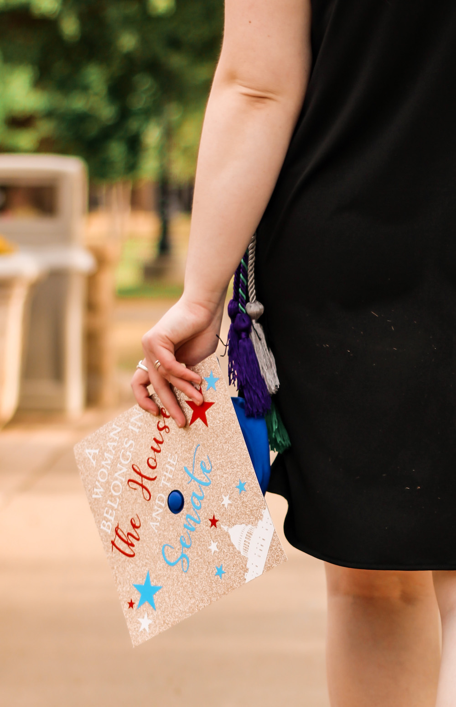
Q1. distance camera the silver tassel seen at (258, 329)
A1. Roughly 148.6cm

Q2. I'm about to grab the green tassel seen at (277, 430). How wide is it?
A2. Roughly 2.0cm

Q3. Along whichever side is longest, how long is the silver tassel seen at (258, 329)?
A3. Roughly 18.6cm

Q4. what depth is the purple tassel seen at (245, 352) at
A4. Roughly 148.4cm

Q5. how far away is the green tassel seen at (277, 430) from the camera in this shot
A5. Roughly 147.7cm

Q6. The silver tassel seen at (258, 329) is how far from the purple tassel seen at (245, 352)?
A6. Roughly 3.1cm

